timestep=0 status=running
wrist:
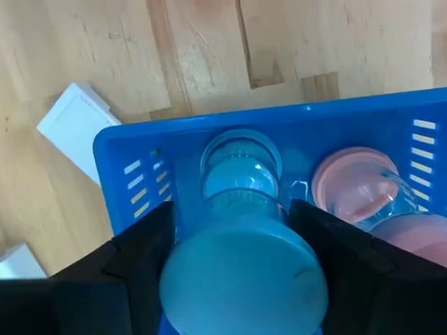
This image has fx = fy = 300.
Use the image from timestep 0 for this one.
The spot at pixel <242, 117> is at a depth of 110 millimeters.
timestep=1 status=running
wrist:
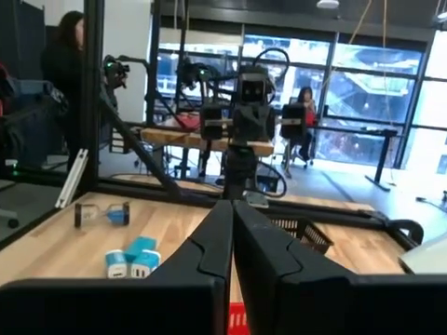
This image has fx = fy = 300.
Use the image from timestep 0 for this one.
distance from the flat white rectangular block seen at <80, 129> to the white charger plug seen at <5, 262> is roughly 102 millimeters
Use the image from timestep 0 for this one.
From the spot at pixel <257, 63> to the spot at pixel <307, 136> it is 45 millimeters.
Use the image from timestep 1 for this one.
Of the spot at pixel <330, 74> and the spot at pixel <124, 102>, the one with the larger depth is the spot at pixel <330, 74>.
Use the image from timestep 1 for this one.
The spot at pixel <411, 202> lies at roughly 3462 millimeters from the camera.
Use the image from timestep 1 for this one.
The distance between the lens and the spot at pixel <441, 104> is 4006 millimeters.
